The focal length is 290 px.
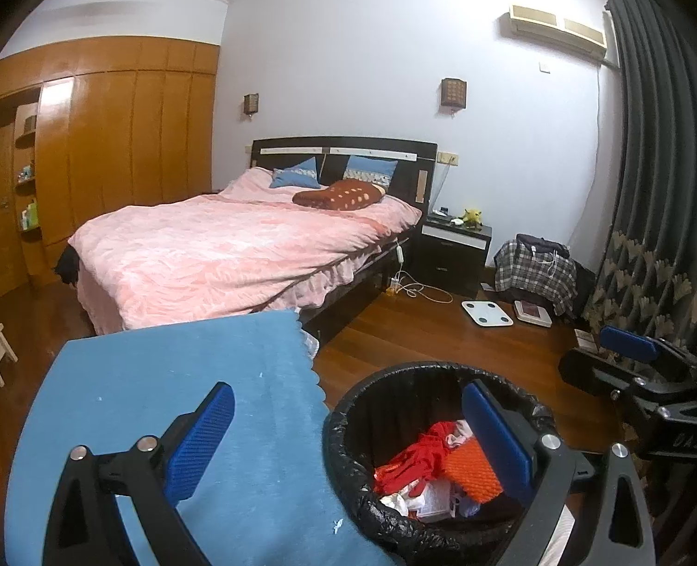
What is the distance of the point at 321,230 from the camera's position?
48.74 inches

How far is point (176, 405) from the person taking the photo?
1.150 feet

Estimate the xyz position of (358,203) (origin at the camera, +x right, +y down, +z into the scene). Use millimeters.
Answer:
(64, -514, 1779)

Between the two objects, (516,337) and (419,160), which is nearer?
(516,337)

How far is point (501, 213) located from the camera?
6.221ft

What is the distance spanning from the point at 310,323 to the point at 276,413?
2.413 ft

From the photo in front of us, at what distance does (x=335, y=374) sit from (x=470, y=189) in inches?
66.63

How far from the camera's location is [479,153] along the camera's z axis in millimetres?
1835

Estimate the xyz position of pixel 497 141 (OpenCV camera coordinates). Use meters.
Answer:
(1.114, -1.079, 1.734)

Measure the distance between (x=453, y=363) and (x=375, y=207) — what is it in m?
1.510

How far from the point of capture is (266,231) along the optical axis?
1141mm

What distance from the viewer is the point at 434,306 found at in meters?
1.733

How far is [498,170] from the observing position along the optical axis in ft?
5.930

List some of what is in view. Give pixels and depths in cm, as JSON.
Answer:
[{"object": "blue-covered table", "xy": [162, 365], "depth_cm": 42.3}, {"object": "bin", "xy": [348, 454], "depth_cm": 29.6}]

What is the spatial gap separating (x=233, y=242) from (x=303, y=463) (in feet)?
2.757

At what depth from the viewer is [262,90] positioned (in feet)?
8.183

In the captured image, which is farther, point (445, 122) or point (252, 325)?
point (445, 122)

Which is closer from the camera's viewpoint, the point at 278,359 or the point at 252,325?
the point at 278,359
